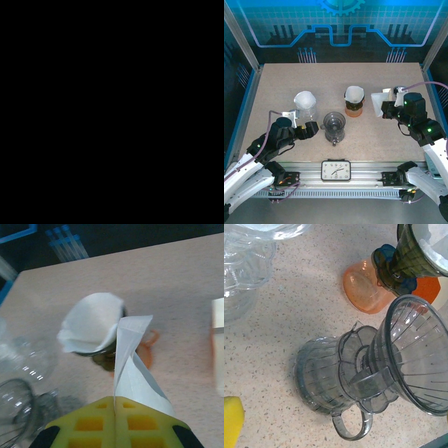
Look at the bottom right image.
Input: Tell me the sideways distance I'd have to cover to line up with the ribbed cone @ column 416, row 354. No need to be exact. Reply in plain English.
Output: The lateral offset of the ribbed cone @ column 416, row 354 from the gripper fingertips is 3 in to the right.
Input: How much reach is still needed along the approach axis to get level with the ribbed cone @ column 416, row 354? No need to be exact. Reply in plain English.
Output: In the gripper's forward direction, the gap from the tips to the ribbed cone @ column 416, row 354 measures 5 in.
